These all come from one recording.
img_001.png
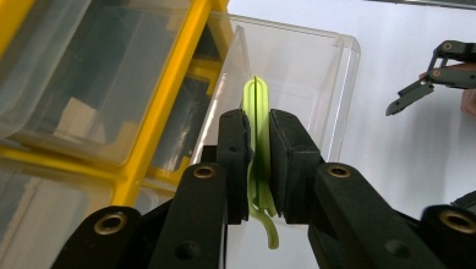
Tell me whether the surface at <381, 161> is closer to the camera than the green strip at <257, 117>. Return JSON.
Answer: {"value": false}
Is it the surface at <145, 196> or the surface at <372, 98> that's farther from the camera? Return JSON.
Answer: {"value": "surface at <372, 98>"}
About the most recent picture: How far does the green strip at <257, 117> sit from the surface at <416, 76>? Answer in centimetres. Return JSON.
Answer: {"value_cm": 34.0}
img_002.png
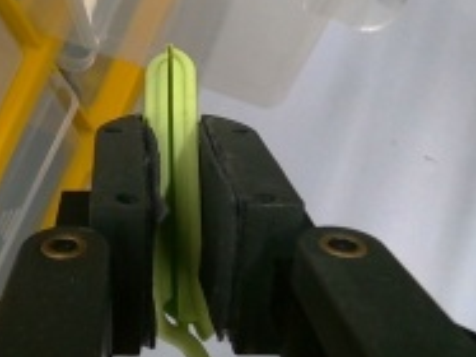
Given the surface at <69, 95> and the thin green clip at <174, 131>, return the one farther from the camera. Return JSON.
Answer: {"value": "surface at <69, 95>"}
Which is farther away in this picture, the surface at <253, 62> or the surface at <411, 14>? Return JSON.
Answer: {"value": "surface at <411, 14>"}
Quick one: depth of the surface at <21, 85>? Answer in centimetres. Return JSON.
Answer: {"value_cm": 18.4}
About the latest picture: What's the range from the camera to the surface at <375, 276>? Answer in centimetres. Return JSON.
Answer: {"value_cm": 7.1}
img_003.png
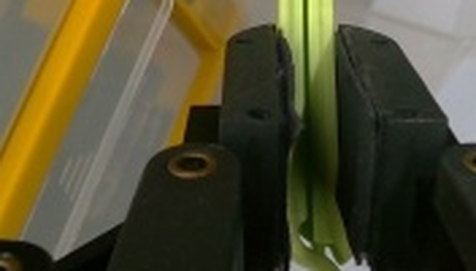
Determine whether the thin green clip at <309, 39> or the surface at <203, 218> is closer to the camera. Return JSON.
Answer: {"value": "surface at <203, 218>"}
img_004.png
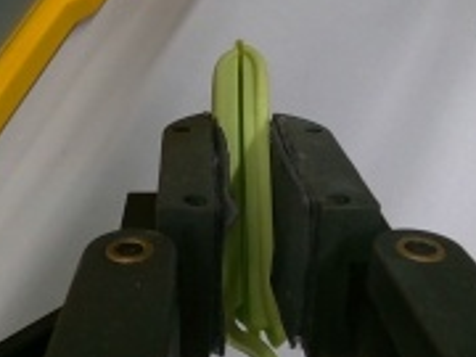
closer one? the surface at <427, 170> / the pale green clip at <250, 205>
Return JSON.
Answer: {"value": "pale green clip at <250, 205>"}
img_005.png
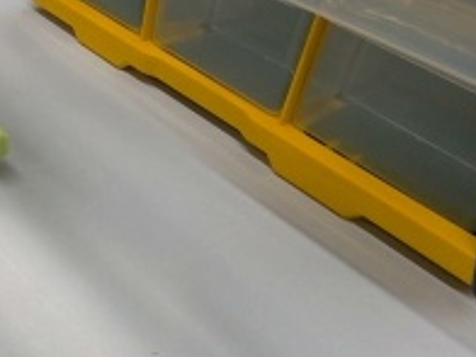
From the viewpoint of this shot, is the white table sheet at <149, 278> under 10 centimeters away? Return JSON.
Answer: {"value": false}
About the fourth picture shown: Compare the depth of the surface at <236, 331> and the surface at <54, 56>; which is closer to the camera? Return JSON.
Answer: {"value": "surface at <236, 331>"}
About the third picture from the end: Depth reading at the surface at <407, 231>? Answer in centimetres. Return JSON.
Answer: {"value_cm": 8.4}
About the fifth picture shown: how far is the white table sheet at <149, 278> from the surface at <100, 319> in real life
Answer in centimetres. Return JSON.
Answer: {"value_cm": 3.0}
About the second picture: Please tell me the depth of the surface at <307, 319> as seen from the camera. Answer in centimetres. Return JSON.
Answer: {"value_cm": 7.8}
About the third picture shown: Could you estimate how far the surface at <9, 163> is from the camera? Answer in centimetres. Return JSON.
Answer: {"value_cm": 14.1}
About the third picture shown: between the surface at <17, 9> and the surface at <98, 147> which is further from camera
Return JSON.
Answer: {"value": "surface at <98, 147>"}
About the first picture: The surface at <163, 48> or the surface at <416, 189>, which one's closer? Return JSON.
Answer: {"value": "surface at <163, 48>"}
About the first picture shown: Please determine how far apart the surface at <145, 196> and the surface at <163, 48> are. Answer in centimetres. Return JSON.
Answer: {"value_cm": 8.6}
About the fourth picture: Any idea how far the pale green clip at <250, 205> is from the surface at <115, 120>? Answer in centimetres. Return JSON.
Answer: {"value_cm": 13.8}
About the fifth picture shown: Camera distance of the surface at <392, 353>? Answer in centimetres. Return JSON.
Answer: {"value_cm": 22.7}
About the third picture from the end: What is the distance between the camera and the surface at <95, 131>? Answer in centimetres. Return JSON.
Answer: {"value_cm": 15.8}
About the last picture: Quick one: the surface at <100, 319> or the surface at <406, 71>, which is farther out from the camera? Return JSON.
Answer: {"value": "surface at <406, 71>"}
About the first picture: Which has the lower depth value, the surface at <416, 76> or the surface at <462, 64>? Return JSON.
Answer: {"value": "surface at <462, 64>"}
